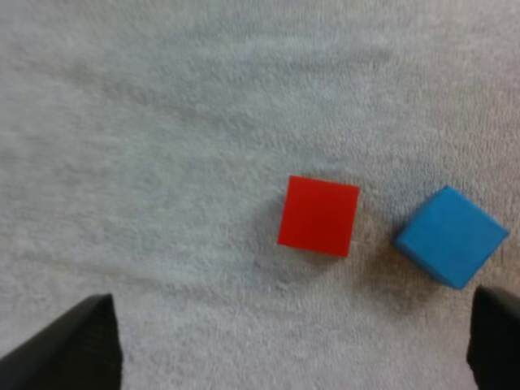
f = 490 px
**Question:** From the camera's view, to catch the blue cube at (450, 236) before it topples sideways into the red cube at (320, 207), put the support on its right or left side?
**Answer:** left

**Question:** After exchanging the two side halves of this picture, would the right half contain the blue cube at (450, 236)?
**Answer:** no

